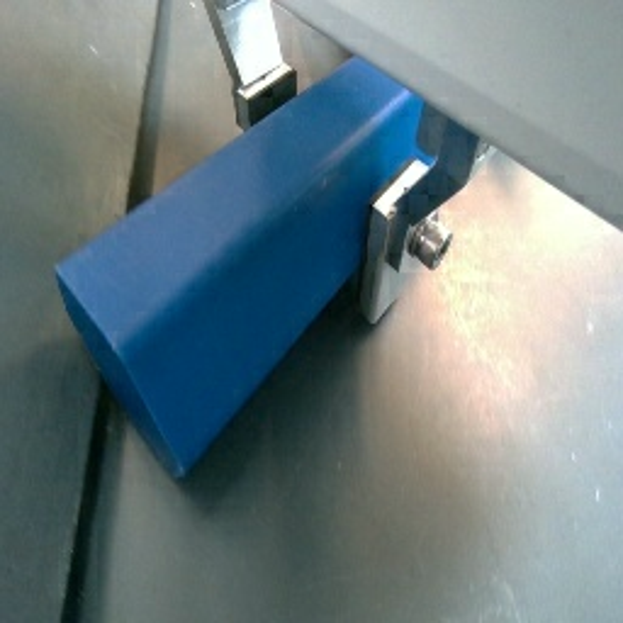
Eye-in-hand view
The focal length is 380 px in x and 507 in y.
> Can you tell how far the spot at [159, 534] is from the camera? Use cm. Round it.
approx. 10 centimetres
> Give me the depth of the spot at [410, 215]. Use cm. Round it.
approx. 12 centimetres
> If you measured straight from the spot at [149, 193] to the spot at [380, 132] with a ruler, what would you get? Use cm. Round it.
approx. 11 centimetres
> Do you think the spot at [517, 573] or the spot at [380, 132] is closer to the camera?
the spot at [517, 573]
